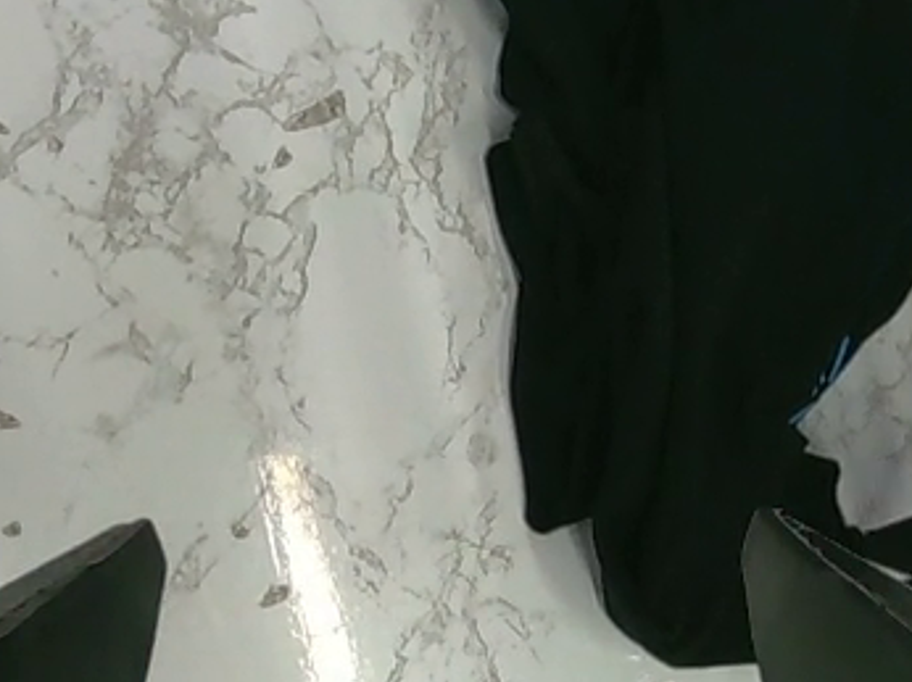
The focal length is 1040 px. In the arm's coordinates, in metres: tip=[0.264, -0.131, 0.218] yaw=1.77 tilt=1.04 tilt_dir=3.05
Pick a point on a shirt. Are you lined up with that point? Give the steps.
Shirt: pixel (710, 125)
Where the gripper would land if it went straight down: (178, 527)
Error right in the image ~ 0.169 m
Error up in the image ~ 0.141 m
Image right, in the arm's axes = (cos(yaw), sin(yaw)) = (cos(1.77), sin(1.77)) = (-0.198, 0.980)
Image up, in the arm's axes = (-sin(yaw), cos(yaw)) = (-0.980, -0.198)
Move = error right * image right + error up * image up = 0.169 * (-0.198, 0.980) + 0.141 * (-0.980, -0.198) = (-0.172, 0.138) m
Target = tip + move = (0.264, -0.131) + (-0.172, 0.138) = (0.092, 0.007) m
Length of the move = sqrt((-0.172)**2 + 0.138**2) = 0.221 m
Lined up (within 0.02 m)? 0.221 >= 0.02, so no
